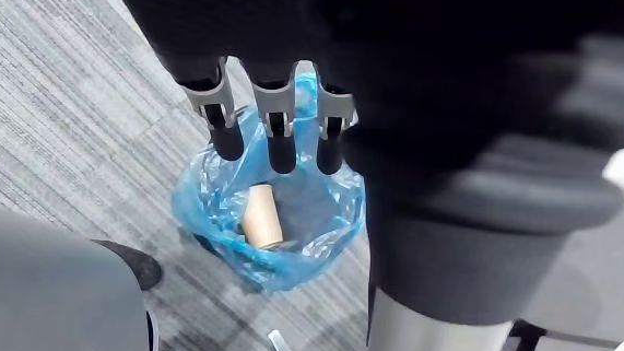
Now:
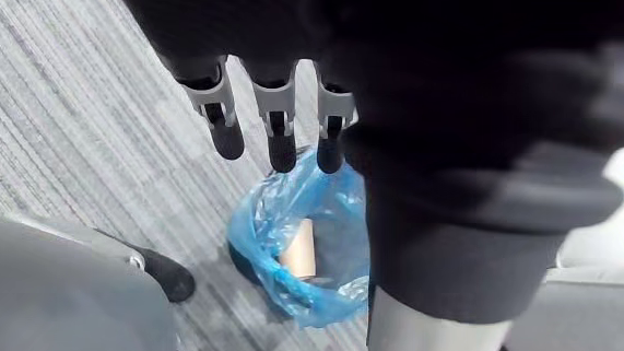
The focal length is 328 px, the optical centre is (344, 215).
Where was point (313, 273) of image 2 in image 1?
[280, 239]
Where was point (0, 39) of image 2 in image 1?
out of view
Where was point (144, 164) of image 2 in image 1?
[80, 152]
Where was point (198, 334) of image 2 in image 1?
[175, 317]
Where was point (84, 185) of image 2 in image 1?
[18, 183]
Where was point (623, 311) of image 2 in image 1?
hidden
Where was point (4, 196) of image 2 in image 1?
out of view
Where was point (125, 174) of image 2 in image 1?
[60, 165]
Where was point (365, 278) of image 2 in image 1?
[329, 235]
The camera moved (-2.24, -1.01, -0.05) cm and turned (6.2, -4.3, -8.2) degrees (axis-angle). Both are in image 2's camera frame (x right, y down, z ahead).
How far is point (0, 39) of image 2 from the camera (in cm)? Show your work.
In image 1: out of view, so can't triangulate
Depth ≈ 46.6 cm
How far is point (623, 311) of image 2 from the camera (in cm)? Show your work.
In image 1: hidden, so can't triangulate
Depth ≈ 45.7 cm
